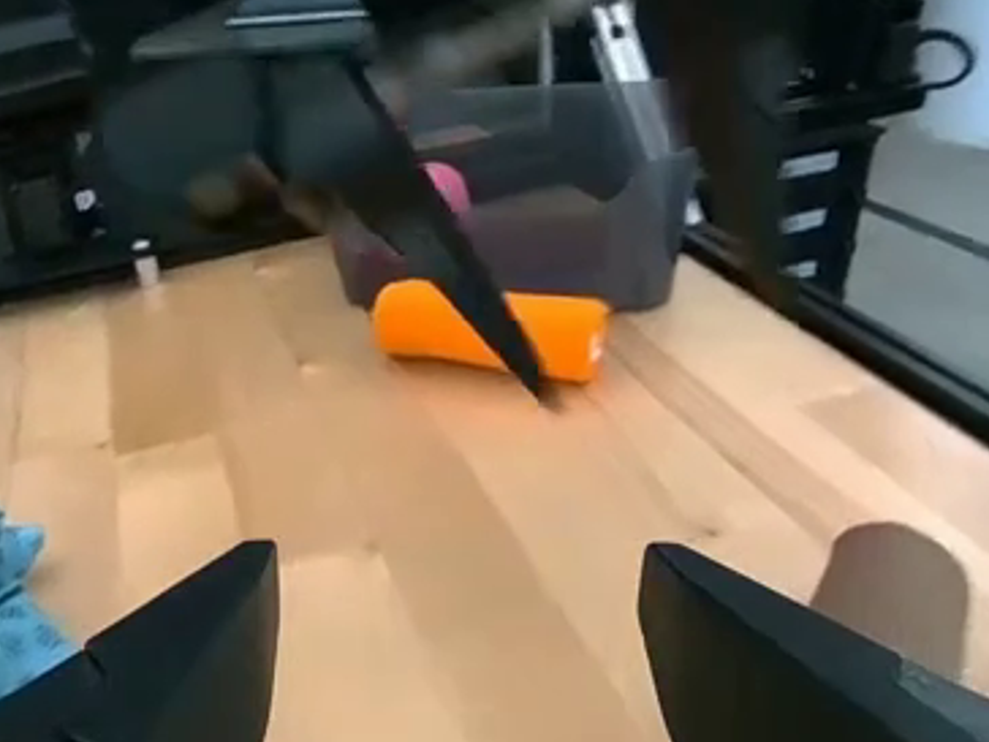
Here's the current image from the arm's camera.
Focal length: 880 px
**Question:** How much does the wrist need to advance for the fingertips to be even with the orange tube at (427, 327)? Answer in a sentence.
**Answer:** Measured along the approach axis, the fingertips are short of the orange tube at (427, 327) by 333 millimetres.

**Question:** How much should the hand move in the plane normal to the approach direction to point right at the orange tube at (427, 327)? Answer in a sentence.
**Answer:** The alignment correction needed for the orange tube at (427, 327) in the end effector's frame is 16 millimetres to the right and 49 millimetres down.

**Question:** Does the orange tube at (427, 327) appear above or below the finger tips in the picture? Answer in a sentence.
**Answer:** In the picture, the orange tube at (427, 327) is above the finger tips.

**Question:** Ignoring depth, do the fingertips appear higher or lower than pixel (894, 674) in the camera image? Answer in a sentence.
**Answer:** The fingertips are higher in the camera image.

